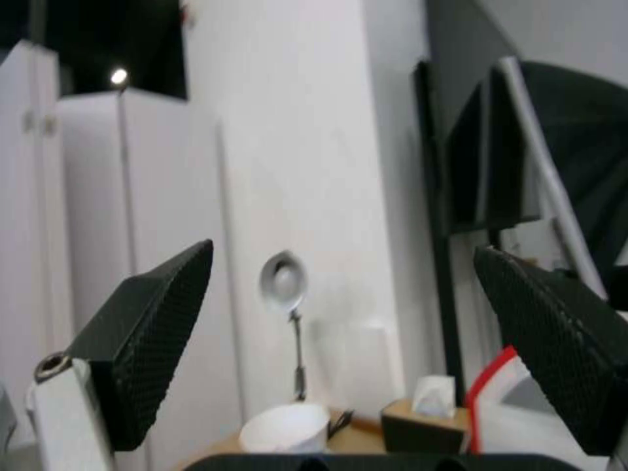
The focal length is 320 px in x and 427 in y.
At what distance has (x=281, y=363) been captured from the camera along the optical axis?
1.00 meters

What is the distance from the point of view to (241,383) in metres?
1.12

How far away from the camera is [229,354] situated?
1164 mm
